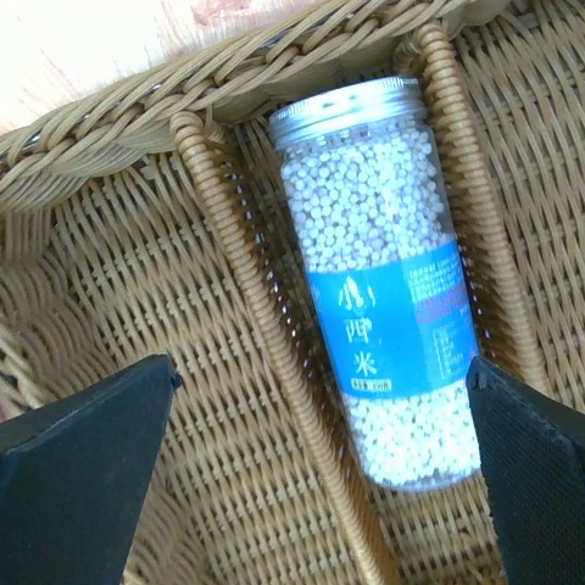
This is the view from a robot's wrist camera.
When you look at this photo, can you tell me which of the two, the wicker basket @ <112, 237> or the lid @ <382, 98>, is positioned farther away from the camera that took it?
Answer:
wicker basket
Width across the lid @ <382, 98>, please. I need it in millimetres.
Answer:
12
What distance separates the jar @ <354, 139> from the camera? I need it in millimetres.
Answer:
172
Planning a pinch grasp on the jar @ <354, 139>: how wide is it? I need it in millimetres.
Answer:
56
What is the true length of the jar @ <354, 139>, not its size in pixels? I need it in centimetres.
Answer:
15.0
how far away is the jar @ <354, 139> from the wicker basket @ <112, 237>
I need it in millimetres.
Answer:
126
